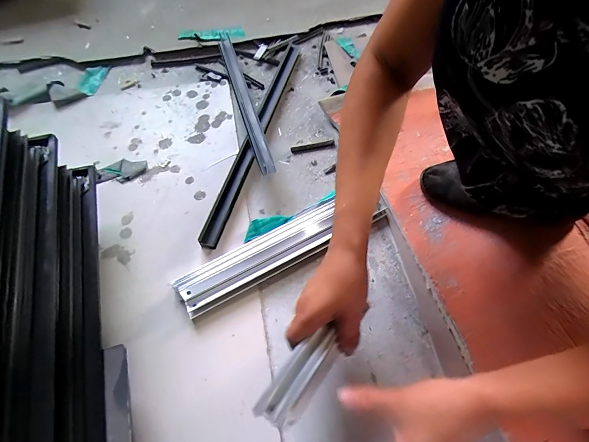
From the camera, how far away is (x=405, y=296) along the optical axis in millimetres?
468

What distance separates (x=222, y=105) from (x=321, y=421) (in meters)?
0.562

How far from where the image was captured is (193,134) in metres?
0.609

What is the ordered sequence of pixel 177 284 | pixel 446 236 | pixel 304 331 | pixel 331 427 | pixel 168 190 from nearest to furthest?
pixel 304 331
pixel 331 427
pixel 177 284
pixel 446 236
pixel 168 190

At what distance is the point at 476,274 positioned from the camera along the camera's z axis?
46.6cm

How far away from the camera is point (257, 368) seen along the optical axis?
0.426m

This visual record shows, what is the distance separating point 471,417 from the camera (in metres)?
0.259

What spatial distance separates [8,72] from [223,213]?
23.21 inches

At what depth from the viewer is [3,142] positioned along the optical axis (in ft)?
1.126

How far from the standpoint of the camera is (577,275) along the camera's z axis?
0.462m

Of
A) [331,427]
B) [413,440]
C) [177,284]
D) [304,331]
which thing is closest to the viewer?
[413,440]

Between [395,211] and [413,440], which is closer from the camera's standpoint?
[413,440]

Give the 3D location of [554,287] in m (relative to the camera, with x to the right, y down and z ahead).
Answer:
(0.363, 0.092, 0.448)

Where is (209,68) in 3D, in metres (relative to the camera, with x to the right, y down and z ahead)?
(-0.181, -0.327, 0.689)

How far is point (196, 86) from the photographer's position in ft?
2.196

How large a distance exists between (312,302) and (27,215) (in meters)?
0.329

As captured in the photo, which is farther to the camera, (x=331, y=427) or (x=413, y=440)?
(x=331, y=427)

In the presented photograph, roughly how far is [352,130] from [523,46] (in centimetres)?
20.7

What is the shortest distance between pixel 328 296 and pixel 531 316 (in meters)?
0.308

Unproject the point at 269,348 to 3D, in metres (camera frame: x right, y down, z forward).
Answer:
(-0.035, 0.174, 0.439)

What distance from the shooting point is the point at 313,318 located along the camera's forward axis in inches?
13.37

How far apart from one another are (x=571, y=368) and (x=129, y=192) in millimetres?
603

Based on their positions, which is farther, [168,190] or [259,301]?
[168,190]
